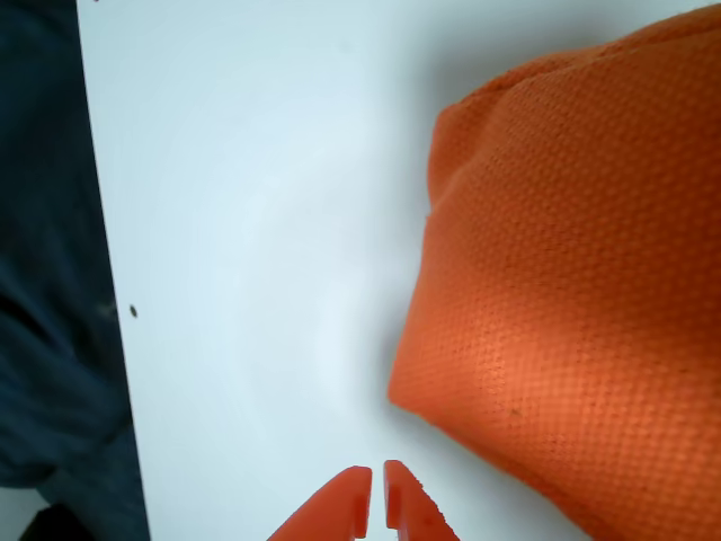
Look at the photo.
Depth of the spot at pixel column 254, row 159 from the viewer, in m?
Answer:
Approx. 0.127 m.
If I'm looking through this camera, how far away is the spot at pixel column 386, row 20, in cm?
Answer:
Approx. 9.5 cm.
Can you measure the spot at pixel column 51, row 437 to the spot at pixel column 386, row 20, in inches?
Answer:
Approx. 19.6 in.
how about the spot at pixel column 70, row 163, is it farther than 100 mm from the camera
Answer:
Yes.
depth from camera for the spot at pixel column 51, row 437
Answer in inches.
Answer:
Approx. 15.7 in.
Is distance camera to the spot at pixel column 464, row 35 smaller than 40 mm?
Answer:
No.
